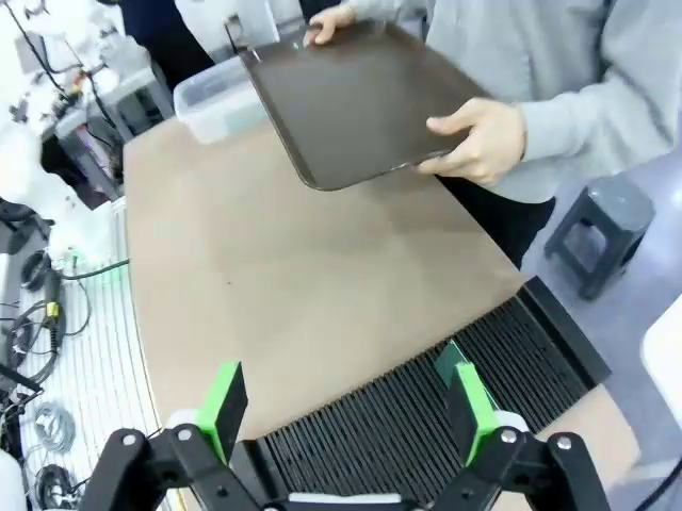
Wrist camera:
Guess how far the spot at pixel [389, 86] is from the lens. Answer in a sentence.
In camera coordinates, the spot at pixel [389, 86] has a depth of 20.2 inches.
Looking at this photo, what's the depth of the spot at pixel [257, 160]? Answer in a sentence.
In camera coordinates, the spot at pixel [257, 160] has a depth of 30.7 inches.
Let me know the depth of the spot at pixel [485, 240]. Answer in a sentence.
The range from the camera to the spot at pixel [485, 240] is 23.2 inches.
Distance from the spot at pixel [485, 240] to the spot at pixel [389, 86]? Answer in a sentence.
In the real scene, the spot at pixel [389, 86] and the spot at pixel [485, 240] are separated by 11.2 inches, point to point.
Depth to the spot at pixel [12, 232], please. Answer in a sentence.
The spot at pixel [12, 232] appears at a camera distance of 88.0 inches.
